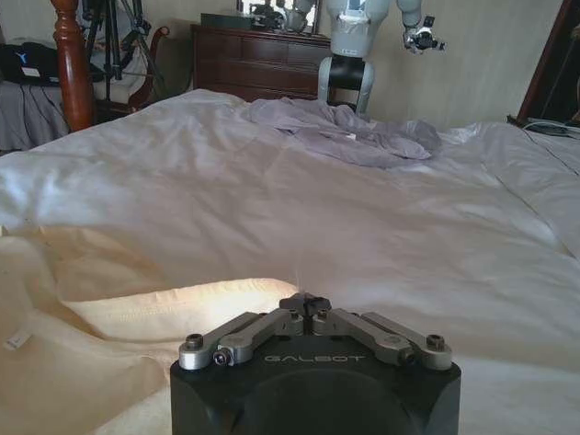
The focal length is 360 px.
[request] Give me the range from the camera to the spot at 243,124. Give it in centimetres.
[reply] About 109.3 centimetres
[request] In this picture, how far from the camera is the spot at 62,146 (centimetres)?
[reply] About 74.3 centimetres
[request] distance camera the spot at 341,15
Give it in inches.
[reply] About 62.0 inches
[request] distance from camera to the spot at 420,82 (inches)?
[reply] About 122.4 inches
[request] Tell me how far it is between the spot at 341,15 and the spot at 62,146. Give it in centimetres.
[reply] About 131.2 centimetres
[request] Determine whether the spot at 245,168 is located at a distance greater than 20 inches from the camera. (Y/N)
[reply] Y
